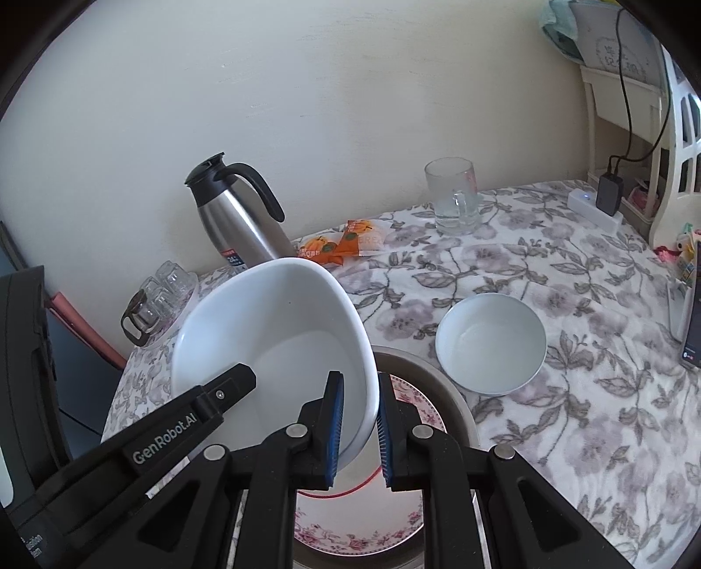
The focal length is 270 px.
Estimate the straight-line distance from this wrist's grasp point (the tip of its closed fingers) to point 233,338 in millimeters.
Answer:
91

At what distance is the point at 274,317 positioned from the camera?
0.559ft

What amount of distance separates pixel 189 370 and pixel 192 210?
60.4 centimetres

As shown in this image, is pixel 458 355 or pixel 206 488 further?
pixel 458 355

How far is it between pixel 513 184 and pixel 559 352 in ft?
1.422

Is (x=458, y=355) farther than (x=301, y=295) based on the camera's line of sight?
Yes

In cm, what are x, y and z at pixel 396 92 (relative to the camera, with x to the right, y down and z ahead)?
(7.6, -40.4, 37.8)

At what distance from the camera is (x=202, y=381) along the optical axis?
14.3 centimetres

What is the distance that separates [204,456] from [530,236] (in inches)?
18.46

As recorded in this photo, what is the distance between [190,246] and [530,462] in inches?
33.30

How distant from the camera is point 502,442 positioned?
21.1 centimetres

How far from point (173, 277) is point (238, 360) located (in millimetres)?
591

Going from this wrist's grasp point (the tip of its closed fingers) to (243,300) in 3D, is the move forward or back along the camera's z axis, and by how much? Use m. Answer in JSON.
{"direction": "forward", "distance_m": 0.030}

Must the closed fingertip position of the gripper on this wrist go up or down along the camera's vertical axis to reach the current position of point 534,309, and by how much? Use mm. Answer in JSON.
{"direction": "up", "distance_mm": 36}

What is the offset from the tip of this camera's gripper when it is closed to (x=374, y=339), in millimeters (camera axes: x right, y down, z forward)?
(24, 4, 219)

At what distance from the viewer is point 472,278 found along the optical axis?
13.30 inches

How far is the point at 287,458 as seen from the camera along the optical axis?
0.212 feet

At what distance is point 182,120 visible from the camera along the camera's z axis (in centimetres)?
38.8

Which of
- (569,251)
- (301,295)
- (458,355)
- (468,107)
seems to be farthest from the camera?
(468,107)

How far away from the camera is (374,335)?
35.3 centimetres

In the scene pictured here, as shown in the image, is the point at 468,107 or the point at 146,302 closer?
the point at 468,107

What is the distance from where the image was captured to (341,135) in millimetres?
451

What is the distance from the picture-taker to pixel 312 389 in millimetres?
163

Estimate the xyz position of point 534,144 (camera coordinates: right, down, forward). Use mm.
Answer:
(392, -360, 408)

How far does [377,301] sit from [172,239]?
2.062 feet

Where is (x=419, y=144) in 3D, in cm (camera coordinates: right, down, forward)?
(12.9, -33.0, 45.6)

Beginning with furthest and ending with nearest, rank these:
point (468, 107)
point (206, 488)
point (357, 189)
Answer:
point (357, 189) > point (468, 107) > point (206, 488)
